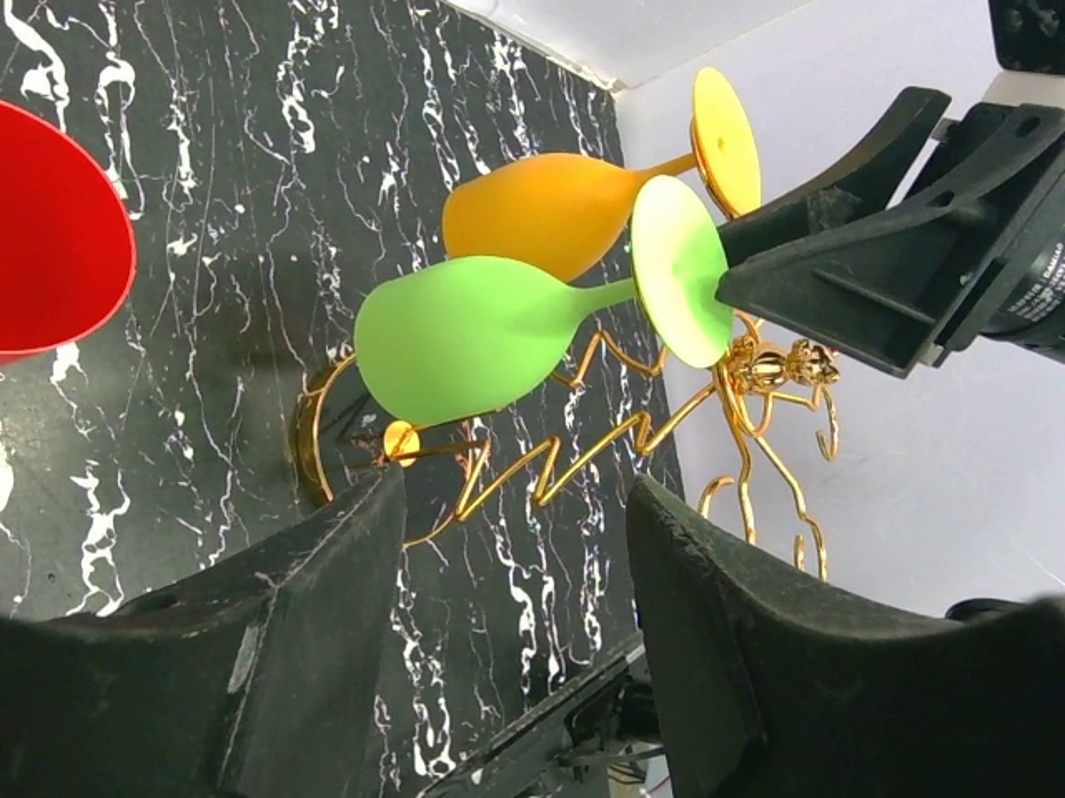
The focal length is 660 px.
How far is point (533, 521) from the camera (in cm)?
64.2
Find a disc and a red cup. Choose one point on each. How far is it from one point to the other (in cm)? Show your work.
Disc: at (678, 253), depth ≈ 24.1 cm
Red cup: at (69, 245), depth ≈ 24.7 cm
Offset across the image ≈ 23.2 cm
Depth offset = 24.7 - 24.1 = 0.6 cm
Distance = √(offset across the image² + depth offset²) = √(23.2² + 0.6²) = 23.2 cm
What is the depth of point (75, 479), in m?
0.347
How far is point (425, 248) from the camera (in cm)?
58.3
